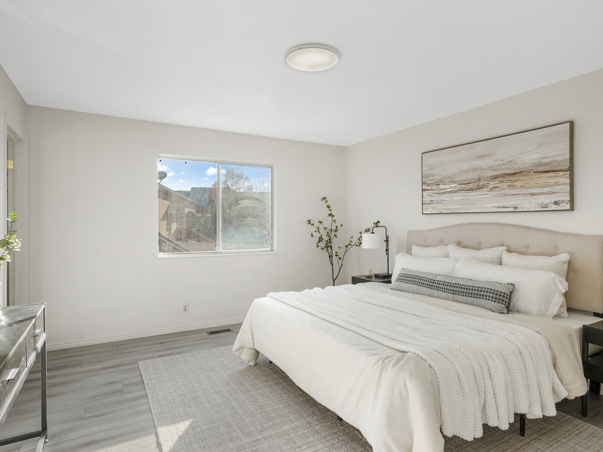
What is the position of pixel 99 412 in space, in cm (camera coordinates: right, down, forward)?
(-138, 129, 262)

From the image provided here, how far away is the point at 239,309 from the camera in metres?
4.93

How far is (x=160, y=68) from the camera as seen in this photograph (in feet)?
9.55

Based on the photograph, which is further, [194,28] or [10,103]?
[10,103]

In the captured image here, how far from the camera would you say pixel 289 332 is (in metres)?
2.75

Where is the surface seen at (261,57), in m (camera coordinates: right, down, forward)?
(-0.29, -1.21, 2.70)

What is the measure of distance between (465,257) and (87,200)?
3.95 m

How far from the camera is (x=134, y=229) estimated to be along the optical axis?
14.1 ft

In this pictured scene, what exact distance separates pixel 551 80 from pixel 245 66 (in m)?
2.53

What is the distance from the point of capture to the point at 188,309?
15.1 feet

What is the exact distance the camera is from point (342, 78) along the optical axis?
308cm

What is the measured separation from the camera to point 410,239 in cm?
451

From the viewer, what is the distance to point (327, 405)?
7.35 feet

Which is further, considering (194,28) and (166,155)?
(166,155)

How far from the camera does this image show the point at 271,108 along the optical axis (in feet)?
12.7

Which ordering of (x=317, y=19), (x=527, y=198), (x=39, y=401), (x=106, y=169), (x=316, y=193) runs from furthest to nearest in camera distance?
(x=316, y=193)
(x=106, y=169)
(x=527, y=198)
(x=39, y=401)
(x=317, y=19)

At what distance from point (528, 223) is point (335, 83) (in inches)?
84.2

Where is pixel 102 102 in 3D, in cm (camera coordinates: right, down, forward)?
(-193, -120, 371)

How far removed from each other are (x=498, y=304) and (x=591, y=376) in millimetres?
710

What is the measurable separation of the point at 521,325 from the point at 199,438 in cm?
215

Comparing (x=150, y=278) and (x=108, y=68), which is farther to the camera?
(x=150, y=278)

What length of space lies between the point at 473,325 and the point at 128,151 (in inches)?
153

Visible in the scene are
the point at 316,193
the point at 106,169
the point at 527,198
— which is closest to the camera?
the point at 527,198
